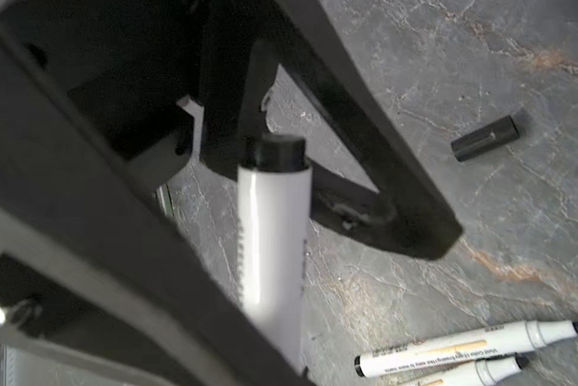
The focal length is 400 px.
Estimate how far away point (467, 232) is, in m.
0.240
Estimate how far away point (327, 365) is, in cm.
28.6
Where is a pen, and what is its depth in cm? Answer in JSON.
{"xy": [516, 337], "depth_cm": 20.3}
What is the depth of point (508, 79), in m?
0.241
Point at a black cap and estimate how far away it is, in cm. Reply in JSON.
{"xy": [274, 153], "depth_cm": 7.3}
